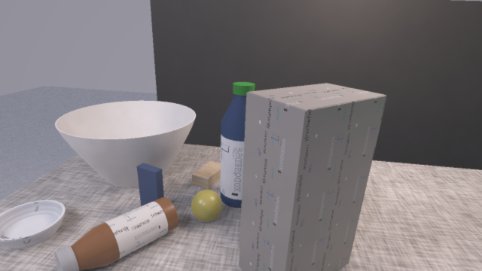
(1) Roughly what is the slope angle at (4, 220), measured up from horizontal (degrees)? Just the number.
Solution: 67
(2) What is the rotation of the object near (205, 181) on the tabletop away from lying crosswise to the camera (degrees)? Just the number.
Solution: 65
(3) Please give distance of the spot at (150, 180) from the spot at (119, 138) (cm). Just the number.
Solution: 6.9
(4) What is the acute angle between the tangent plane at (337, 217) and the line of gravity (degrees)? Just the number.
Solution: 0
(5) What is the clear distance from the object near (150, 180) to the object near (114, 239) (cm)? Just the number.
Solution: 0.7
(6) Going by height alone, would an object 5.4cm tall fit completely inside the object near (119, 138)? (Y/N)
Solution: Y
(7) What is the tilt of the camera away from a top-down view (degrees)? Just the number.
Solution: 69
